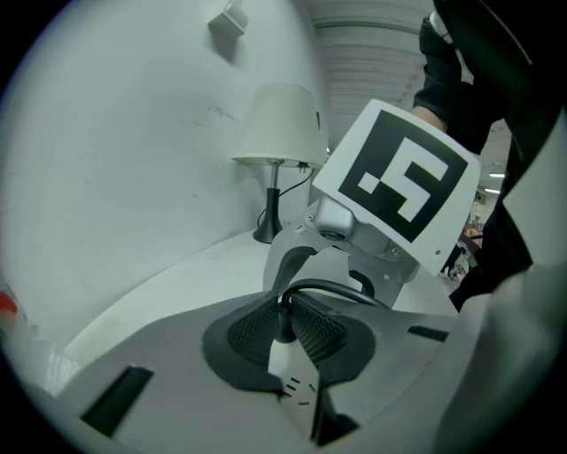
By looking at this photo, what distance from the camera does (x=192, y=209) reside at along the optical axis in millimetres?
234

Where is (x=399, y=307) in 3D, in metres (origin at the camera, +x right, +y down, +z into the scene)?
(0.182, 0.129, 0.153)

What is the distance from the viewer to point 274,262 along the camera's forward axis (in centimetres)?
13.4

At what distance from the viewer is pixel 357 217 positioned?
7.8 centimetres

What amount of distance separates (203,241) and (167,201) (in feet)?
0.38

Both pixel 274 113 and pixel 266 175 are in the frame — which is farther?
pixel 266 175

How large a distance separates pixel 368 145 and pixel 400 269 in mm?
101

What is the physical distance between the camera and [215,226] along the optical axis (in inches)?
11.69

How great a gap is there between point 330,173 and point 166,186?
0.25 m

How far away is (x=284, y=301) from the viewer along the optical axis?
0.08m

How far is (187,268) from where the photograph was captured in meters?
0.21

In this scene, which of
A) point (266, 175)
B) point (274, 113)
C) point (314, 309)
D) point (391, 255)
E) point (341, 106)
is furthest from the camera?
point (341, 106)

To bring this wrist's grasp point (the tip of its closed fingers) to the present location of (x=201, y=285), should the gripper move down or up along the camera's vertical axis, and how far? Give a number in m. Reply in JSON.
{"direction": "down", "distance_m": 0.039}

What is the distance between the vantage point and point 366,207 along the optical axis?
73 mm

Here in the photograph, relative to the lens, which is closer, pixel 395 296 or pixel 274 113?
pixel 395 296

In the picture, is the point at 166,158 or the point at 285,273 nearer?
the point at 285,273

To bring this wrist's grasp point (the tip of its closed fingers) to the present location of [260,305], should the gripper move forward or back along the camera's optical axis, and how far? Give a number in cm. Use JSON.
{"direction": "back", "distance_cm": 4.3}

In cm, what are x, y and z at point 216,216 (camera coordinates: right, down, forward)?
(-16.1, -2.3, 29.5)

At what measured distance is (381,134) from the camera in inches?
2.24

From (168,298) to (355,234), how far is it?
246 millimetres

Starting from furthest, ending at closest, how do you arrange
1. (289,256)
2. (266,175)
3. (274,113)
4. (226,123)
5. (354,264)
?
(266,175)
(226,123)
(274,113)
(289,256)
(354,264)

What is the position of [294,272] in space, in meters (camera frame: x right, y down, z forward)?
(0.012, 0.056, 0.155)

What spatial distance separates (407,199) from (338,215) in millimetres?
43

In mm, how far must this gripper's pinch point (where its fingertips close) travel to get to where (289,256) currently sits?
32

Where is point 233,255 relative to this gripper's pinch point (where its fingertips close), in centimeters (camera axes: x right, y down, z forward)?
(-11.6, 0.9, 15.7)

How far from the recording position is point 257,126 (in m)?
0.21

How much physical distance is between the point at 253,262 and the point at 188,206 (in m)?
0.17
